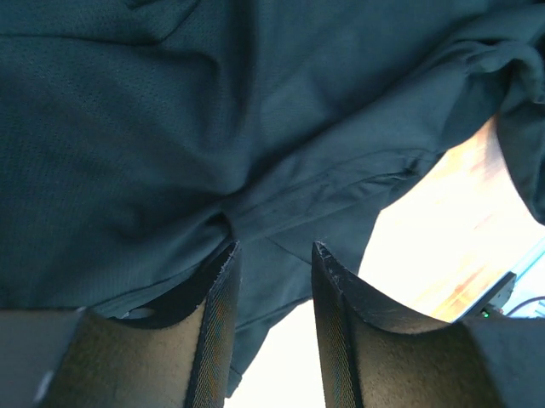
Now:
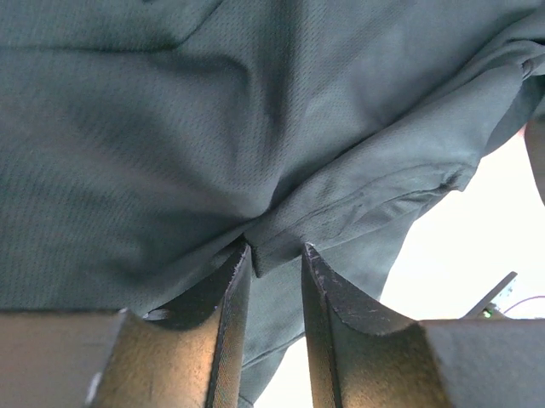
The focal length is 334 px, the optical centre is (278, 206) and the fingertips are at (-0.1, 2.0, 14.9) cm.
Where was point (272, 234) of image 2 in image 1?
[246, 208]
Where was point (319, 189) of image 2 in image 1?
[289, 169]
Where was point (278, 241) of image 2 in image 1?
[252, 215]
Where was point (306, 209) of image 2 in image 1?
[278, 187]
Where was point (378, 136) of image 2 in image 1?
[341, 124]
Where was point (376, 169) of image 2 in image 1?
[341, 153]
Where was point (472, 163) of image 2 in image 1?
[430, 148]
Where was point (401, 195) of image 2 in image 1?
[367, 177]
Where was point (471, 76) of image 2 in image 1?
[423, 71]
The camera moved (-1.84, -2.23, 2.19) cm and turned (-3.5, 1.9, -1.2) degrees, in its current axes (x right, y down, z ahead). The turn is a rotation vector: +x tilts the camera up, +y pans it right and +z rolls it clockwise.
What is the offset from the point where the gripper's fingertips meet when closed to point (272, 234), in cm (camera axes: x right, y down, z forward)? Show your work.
In image 1: (246, 208)
Lens distortion: small
With the camera's turn undone = (246, 208) rotated by (3.5, -1.9, 1.2) degrees = (235, 187)
Disparity in y = 187 - 234 = -47 px
Pixels from centre = 187 - 206 = -19 px
Depth = (focal length * move down - pixels from centre * move ahead) / disparity = (334 * (-2.23) - (-19) * 2.19) / (-47) = (-744.82 - (-41.61)) / (-47) = -703.21 / (-47) = 15.0 cm
Right of the camera = (x - centre x) * depth / focal length = (272 - 278) * 15.0 / 334 = -0.3 cm
Down from the camera = (y - centre y) * depth / focal length = (234 - 206) * 15.0 / 334 = 1.3 cm
From the fingertips = (right, down, depth) - fingertips = (-0.3, 1.3, 15.0) - (-0.1, 2.0, 14.9) = (-0.2, -0.7, 0.1) cm
Between the fingers? maybe
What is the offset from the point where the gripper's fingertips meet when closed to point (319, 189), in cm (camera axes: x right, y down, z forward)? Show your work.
In image 1: (289, 169)
Lens distortion: small
With the camera's turn undone = (289, 169) rotated by (3.5, -1.9, 1.2) degrees = (279, 148)
Disparity in y = 148 - 189 = -41 px
Pixels from centre = 148 - 206 = -58 px
Depth = (focal length * move down - pixels from centre * move ahead) / disparity = (334 * (-2.23) - (-58) * 2.19) / (-41) = (-744.82 - (-127.02)) / (-41) = -617.8 / (-41) = 15.1 cm
Right of the camera = (x - centre x) * depth / focal length = (319 - 278) * 15.1 / 334 = 1.9 cm
Down from the camera = (y - centre y) * depth / focal length = (189 - 206) * 15.1 / 334 = -0.8 cm
From the fingertips = (right, down, depth) - fingertips = (1.9, -0.8, 15.1) - (-0.1, 2.0, 14.9) = (2.0, -2.8, 0.2) cm
Between the fingers? no
